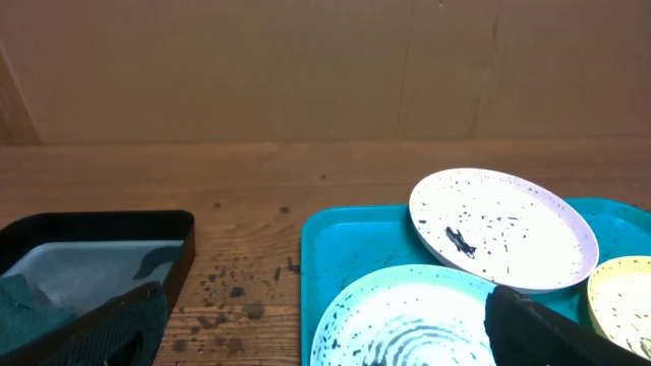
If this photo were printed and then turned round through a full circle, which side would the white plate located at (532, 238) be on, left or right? right
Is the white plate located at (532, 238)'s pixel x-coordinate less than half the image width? no
